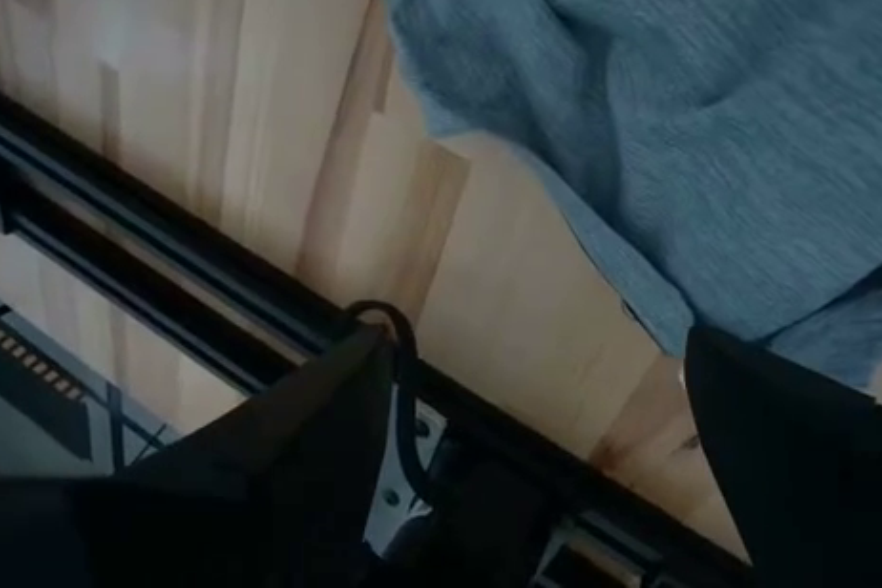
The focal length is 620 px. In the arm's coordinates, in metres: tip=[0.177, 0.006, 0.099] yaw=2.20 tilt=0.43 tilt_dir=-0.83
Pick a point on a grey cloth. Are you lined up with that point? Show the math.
Grey cloth: pixel (774, 75)
Going straight down, the gripper lands at: (660, 193)
Error right in the image ≈ 0.028 m
Error up in the image ≈ 0.039 m
Image right, in the arm's axes = (cos(yaw), sin(yaw)) = (cos(2.20), sin(2.20)) = (-0.589, 0.808)
Image up, in the arm's axes = (-sin(yaw), cos(yaw)) = (-0.808, -0.589)
Move = error right * image right + error up * image up = 0.028 * (-0.589, 0.808) + 0.039 * (-0.808, -0.589) = (-0.048, 0.000) m
Target = tip + move = (0.177, 0.006) + (-0.048, 0.000) = (0.129, 0.006) m
Length of the move = sqrt((-0.048)^2 + 0.000^2) = 0.048 m
Lined up (within 0.02 m)? 0.048 >= 0.02, so no
